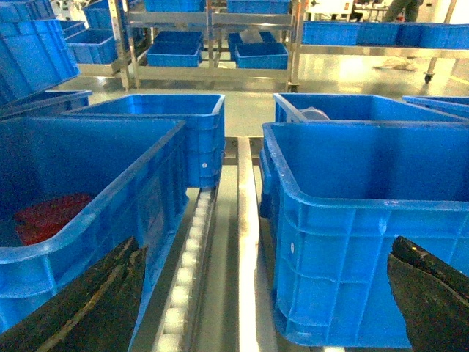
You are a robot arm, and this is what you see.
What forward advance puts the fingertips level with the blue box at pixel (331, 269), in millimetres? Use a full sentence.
The blue box at pixel (331, 269) lies ahead of the gripper tips, along the gripper axis, by 108 mm.

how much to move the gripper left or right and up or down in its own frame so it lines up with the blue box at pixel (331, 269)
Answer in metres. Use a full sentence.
Move the gripper 0.07 m to the right and 0.13 m down.

